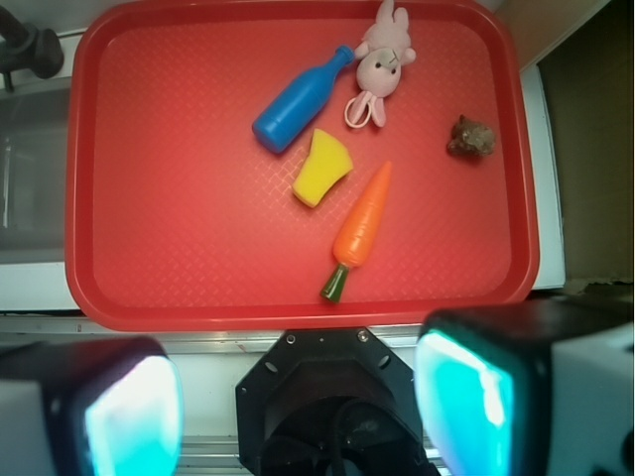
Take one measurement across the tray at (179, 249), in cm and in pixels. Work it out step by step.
True span ≈ 40.8 cm
Edges: (67, 165), (530, 165)
Span in pixels = 530 − 67 = 463 px
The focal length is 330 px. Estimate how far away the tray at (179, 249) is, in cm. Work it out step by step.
Depth = focal length × true span / span in pixels = 330 × 40.8 / 463 = 29.1 cm
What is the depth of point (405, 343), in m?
0.288
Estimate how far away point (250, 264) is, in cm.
28.4
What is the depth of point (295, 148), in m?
0.289
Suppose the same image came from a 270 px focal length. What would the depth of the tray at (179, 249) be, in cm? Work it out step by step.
Depth = focal length × true span / span in pixels = 270 × 40.8 / 463 = 23.8 cm
